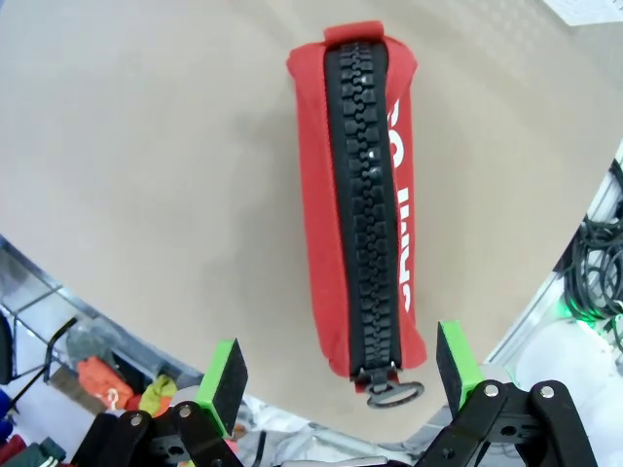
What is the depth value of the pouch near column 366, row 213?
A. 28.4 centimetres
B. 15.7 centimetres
B.

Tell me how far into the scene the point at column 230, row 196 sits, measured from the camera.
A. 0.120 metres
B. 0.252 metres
B.

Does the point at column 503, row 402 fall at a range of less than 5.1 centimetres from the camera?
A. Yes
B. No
B.

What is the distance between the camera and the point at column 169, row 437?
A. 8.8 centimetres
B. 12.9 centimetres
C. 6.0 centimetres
A.

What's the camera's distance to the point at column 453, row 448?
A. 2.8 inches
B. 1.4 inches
A.

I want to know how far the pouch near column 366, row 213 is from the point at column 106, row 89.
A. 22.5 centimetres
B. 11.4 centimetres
A.

